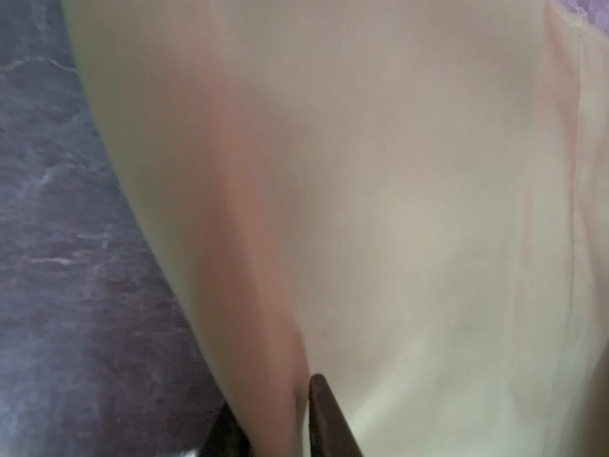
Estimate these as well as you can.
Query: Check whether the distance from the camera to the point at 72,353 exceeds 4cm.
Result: yep
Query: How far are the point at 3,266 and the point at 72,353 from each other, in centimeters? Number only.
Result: 2.6
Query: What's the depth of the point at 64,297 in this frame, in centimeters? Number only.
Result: 7.4
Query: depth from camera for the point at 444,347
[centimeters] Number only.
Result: 11.6
